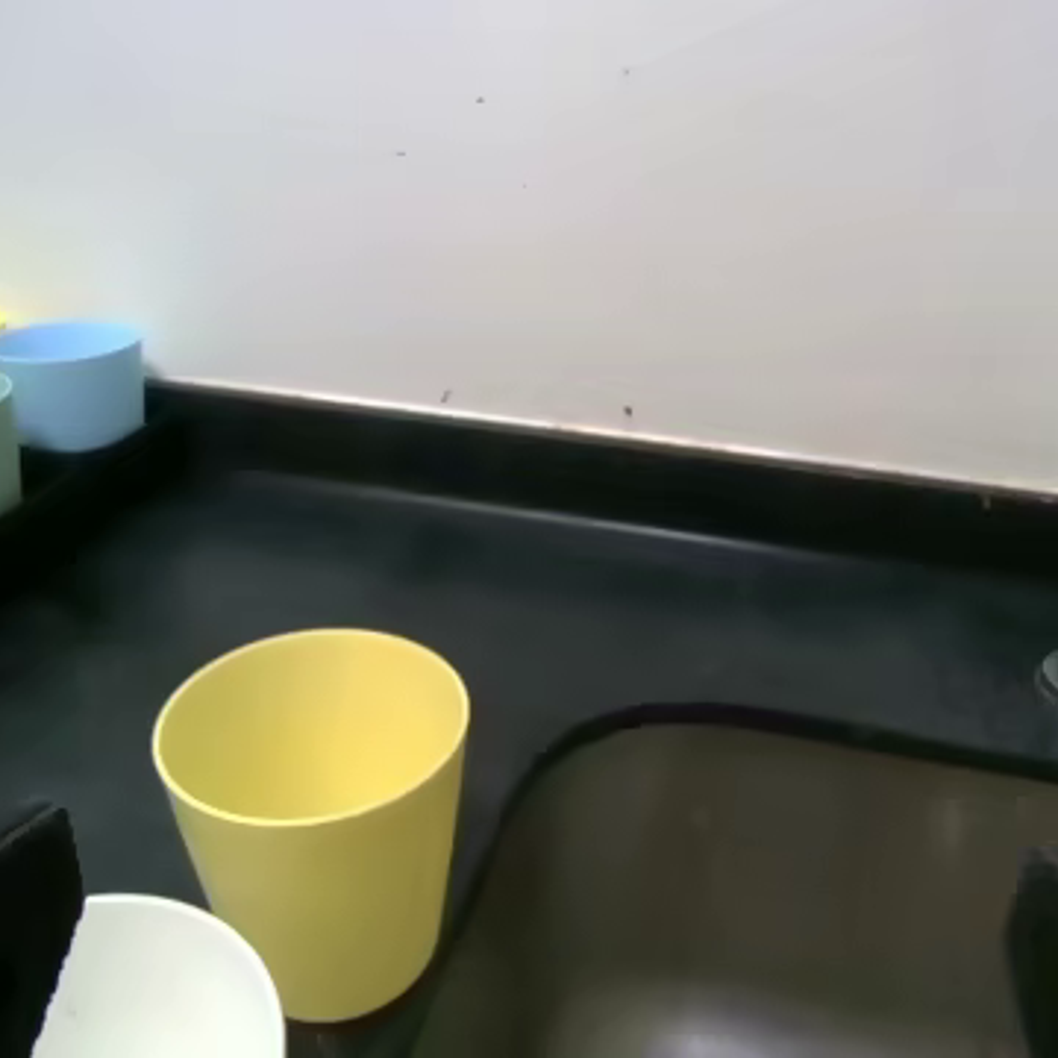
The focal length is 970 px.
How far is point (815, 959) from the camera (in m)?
0.296
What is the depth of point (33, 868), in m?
0.090
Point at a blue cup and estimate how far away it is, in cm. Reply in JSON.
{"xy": [60, 386], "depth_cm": 48.0}
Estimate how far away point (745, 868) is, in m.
0.329
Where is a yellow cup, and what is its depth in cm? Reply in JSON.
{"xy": [315, 730], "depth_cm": 28.4}
